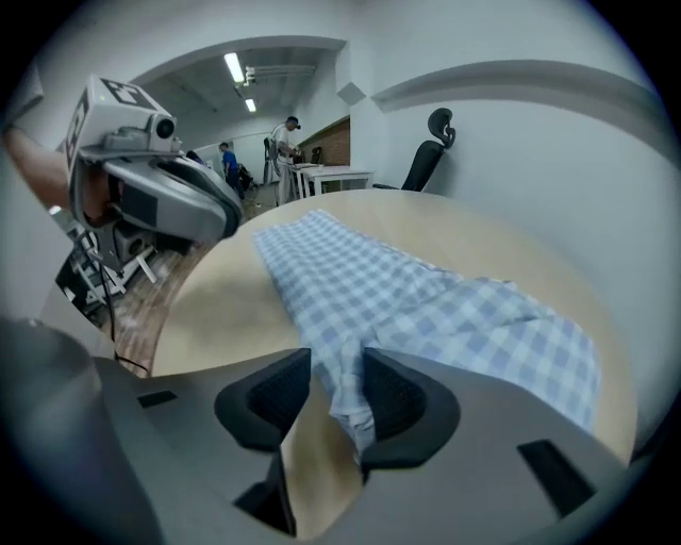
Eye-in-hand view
The camera sees pixel column 360, row 182 at a depth of 1642 millimeters.
The z-distance from the camera to pixel column 345, row 169 is 1497 millimeters.
The camera sees pixel column 347, row 171 at a depth of 1328 millimeters.
Seen from the camera, pixel column 310, row 314 lies at a depth of 163 millimeters.
